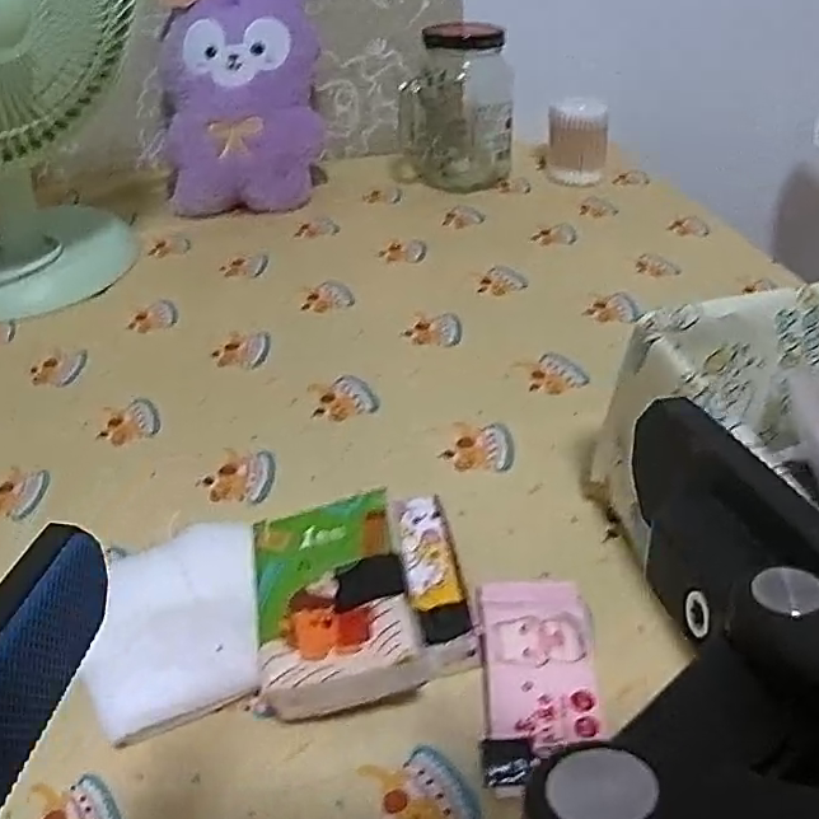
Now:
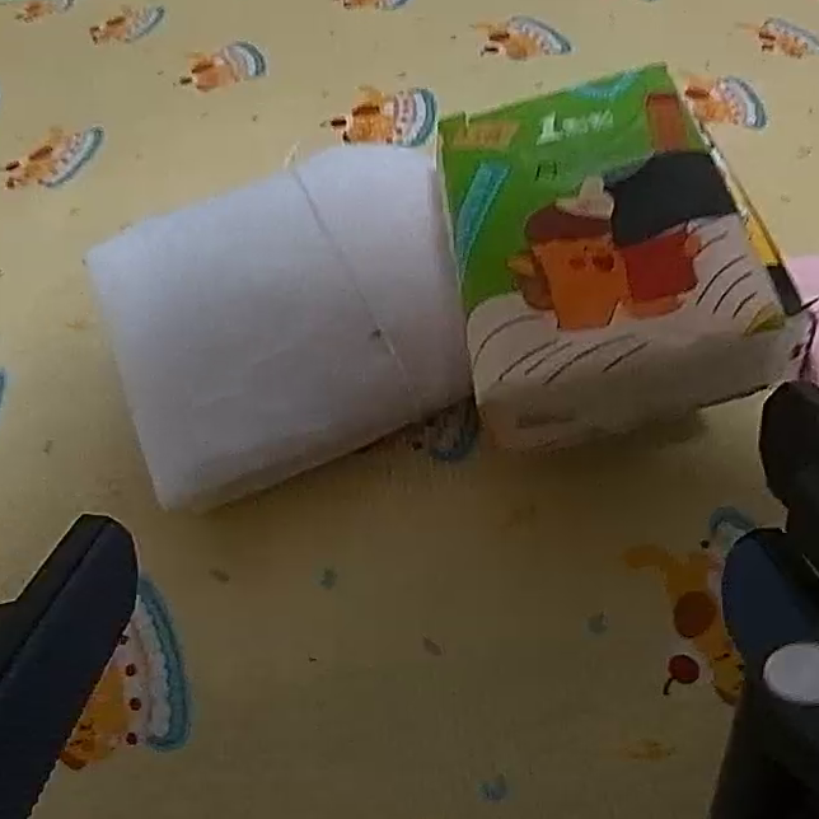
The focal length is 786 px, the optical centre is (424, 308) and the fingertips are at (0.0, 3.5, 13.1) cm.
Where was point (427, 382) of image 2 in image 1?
[245, 677]
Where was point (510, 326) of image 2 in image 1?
[277, 657]
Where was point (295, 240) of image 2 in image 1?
[174, 592]
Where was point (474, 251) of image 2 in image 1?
[263, 613]
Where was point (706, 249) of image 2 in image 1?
[378, 618]
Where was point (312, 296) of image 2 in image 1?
[185, 625]
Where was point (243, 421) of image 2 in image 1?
[149, 697]
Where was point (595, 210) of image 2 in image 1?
[326, 592]
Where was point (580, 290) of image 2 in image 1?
[313, 639]
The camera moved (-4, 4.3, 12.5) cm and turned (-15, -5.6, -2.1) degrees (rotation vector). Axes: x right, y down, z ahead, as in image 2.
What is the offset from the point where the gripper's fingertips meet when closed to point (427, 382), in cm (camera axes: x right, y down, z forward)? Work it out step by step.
Match in image 1: (245, 677)
Lens distortion: too large to triangulate
Estimated depth ~ 15.5 cm
Right of the camera = (x - centre x) * depth / focal length = (427 - 424) * 15.5 / 786 = 0.1 cm
Down from the camera = (y - centre y) * depth / focal length = (382 - 308) * 15.5 / 786 = 1.5 cm
Offset = (right, down, depth) - fingertips = (0.1, 1.5, 15.5) - (0.0, 3.5, 13.1) = (0.1, -2.0, 2.4) cm
Between the fingers? no
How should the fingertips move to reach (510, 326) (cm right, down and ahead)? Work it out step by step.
Match in image 1: (277, 657)
Lens distortion: too large to triangulate
Estimated depth ~ 12.9 cm
Right of the camera = (x - centre x) * depth / focal length = (510 - 424) * 12.9 / 786 = 1.4 cm
Down from the camera = (y - centre y) * depth / focal length = (326 - 308) * 12.9 / 786 = 0.3 cm
Offset = (right, down, depth) - fingertips = (1.4, 0.3, 12.9) - (0.0, 3.5, 13.1) = (1.4, -3.2, -0.2) cm
Between the fingers? no
